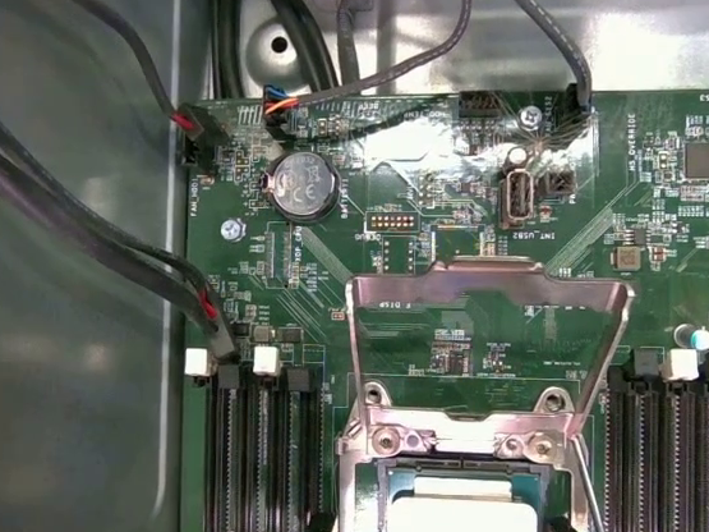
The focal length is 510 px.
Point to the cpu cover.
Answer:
[489, 284]

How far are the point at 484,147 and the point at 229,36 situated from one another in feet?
0.317

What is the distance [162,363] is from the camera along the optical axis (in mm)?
152

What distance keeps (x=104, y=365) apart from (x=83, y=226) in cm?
5.0

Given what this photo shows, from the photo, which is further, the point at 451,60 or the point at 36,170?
the point at 451,60

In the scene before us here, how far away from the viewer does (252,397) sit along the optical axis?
148 mm

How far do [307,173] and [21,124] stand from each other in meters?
0.072

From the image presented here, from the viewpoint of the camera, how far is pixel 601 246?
0.148 m

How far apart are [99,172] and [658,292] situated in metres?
0.157

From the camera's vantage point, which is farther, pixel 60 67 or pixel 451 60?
pixel 451 60

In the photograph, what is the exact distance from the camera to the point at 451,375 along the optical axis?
5.93 inches

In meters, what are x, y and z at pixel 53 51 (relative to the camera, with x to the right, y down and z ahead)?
(-0.064, -0.045, 0.110)

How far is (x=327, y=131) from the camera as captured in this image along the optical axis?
0.520 ft

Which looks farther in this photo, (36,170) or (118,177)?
(118,177)

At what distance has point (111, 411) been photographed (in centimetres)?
12.9

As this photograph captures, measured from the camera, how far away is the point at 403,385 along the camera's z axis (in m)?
0.152

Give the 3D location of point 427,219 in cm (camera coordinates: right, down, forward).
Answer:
(2.2, -1.4, 15.3)

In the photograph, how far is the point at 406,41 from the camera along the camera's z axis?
174 millimetres
